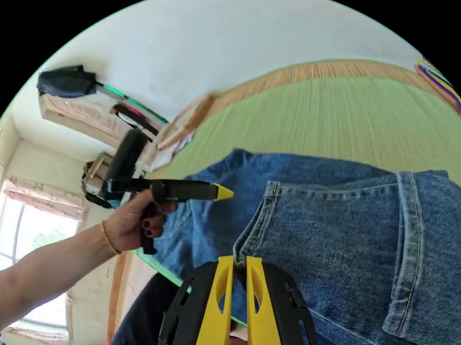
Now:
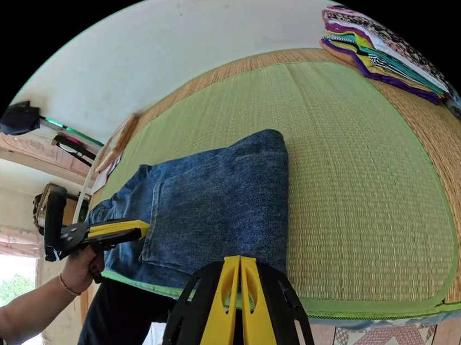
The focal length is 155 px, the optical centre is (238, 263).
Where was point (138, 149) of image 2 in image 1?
[218, 130]
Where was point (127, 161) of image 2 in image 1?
[203, 142]
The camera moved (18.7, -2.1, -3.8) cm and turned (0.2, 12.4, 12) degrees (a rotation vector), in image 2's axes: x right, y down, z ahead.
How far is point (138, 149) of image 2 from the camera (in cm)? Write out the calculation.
In image 1: (218, 130)
Lens distortion: too large to triangulate
Depth by eye: about 68.9 cm
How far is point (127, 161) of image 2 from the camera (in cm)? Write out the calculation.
In image 1: (203, 142)
Lens distortion: too large to triangulate
Depth by eye: about 72.8 cm
